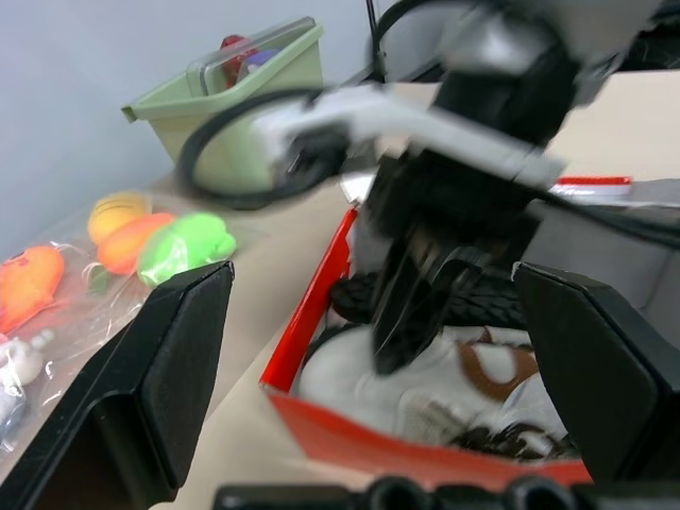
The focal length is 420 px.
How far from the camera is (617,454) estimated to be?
0.220 ft

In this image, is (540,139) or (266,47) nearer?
(540,139)

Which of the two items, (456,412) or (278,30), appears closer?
(456,412)

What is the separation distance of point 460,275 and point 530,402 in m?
0.098

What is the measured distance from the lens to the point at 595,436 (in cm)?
7.2

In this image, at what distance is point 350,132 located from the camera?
13.7cm

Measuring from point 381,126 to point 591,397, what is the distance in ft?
0.323

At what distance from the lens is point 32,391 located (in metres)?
0.310

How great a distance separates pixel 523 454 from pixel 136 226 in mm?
417

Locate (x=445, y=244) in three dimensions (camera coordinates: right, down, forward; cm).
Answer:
(4.1, -0.5, 15.8)

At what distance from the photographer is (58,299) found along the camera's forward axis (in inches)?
15.61

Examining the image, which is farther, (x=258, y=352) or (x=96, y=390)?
(x=258, y=352)

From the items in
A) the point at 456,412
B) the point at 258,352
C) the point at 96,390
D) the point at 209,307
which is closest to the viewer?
the point at 96,390

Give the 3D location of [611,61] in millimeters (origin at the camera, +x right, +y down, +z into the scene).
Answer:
(102, -74, 154)

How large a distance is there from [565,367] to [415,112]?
9.2 cm

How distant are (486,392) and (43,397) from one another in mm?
314

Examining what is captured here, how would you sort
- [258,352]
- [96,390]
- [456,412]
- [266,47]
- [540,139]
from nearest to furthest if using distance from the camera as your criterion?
[96,390], [540,139], [456,412], [258,352], [266,47]

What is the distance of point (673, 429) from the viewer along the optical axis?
60 millimetres

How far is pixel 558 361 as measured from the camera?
0.084 meters

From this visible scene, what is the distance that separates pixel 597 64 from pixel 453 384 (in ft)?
0.544

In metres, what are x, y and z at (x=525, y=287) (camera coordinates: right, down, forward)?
(0.045, 0.007, 0.101)

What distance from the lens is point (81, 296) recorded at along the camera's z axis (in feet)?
1.300

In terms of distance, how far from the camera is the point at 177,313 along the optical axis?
2.81 inches
